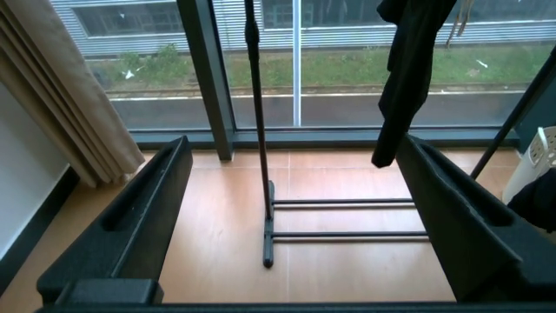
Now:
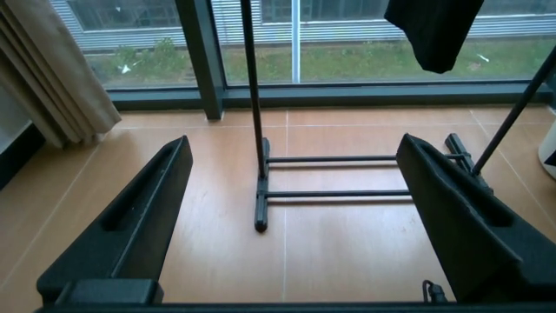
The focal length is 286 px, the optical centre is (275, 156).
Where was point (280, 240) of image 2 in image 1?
[284, 276]
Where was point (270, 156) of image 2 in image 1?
[275, 198]
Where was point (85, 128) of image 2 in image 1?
[113, 167]
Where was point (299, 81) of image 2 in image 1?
[300, 124]
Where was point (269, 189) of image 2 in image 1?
[275, 230]
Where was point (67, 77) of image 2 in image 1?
[103, 132]
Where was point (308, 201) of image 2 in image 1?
[307, 241]
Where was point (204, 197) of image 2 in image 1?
[220, 236]
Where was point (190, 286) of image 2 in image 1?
out of view
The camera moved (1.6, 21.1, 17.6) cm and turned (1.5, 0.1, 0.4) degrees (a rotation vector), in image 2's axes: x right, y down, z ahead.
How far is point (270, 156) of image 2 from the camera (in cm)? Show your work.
In image 1: (275, 198)
Lens distortion: small
Corrected for the turn = (275, 198) rotated by (-1.5, -0.1, -0.4) degrees = (275, 206)
Shift in y = 206 - 156 = 50 px
Pixels from centre = 206 - 156 = 50 px
Depth = (focal length * move down - pixels from centre * move ahead) / shift = (286 * 21.1 - 50 * 17.6) / 50 = (6034.6 - 880) / 50 = 5154.6 / 50 = 103.1 cm
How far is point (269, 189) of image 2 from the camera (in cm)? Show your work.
In image 1: (275, 230)
Lens distortion: small
Corrected for the turn = (275, 230) rotated by (-1.5, -0.1, -0.4) degrees = (275, 238)
Shift in y = 238 - 189 = 49 px
Pixels from centre = 238 - 156 = 82 px
Depth = (focal length * move down - pixels from centre * move ahead) / shift = (286 * 21.1 - 82 * 17.6) / 49 = (6034.6 - 1443.2) / 49 = 4591.4 / 49 = 93.7 cm
